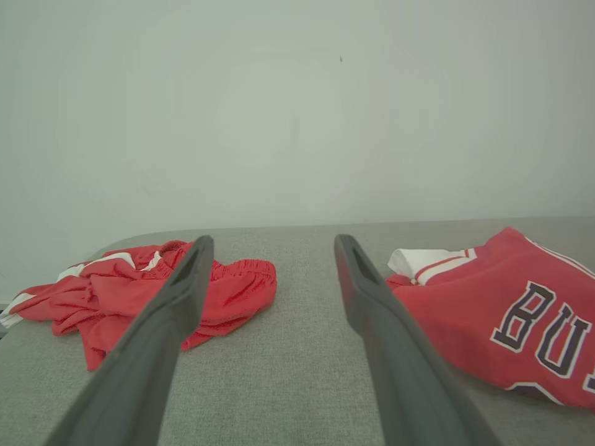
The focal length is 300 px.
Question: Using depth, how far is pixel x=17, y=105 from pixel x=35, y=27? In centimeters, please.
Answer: About 15.5 cm.

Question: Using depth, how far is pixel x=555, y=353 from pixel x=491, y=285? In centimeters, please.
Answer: About 5.9 cm.

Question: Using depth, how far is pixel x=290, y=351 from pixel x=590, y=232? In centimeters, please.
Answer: About 45.4 cm.

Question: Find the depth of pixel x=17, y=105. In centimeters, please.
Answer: About 55.5 cm.

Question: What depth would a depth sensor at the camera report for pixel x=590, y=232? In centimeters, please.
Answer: About 43.1 cm.

